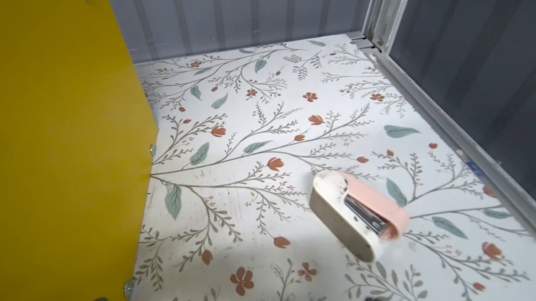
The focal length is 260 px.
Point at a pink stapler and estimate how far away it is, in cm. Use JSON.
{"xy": [363, 218], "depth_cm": 18.1}
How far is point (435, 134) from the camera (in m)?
0.254
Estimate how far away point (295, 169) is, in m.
0.239
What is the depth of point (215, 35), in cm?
42.1
